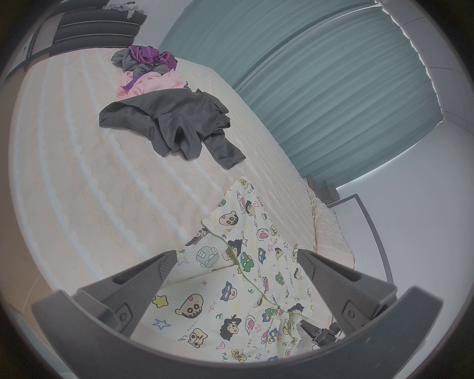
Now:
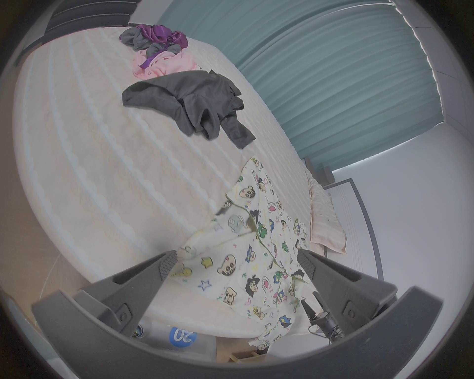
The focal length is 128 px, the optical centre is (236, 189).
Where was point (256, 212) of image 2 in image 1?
[238, 241]
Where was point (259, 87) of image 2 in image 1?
[257, 106]
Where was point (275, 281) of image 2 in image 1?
[265, 319]
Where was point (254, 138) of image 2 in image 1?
[244, 157]
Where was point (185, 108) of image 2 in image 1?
[159, 127]
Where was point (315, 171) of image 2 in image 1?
[319, 189]
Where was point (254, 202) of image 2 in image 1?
[236, 230]
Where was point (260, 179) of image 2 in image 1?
[248, 202]
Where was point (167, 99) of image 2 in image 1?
[140, 119]
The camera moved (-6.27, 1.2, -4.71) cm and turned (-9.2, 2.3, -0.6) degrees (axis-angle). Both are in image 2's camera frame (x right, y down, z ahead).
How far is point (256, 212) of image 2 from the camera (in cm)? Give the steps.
In image 1: (238, 241)
Lens distortion: small
Corrected for the turn = (238, 241) rotated by (9.2, -2.3, 0.6) degrees = (232, 218)
Shift in x = 232 - 256 = -24 px
Pixels from centre = 232 - 236 = -4 px
Depth = (focal length · move right - pixels from centre · move ahead) / shift = (128 · (-6.27) - (-4) · (-4.71)) / (-24) = (-802.56 - 18.84) / (-24) = -821.4 / (-24) = 34.2 cm
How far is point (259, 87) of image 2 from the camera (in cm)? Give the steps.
In image 1: (257, 106)
Lens distortion: too large to triangulate
Depth ≈ 119.9 cm
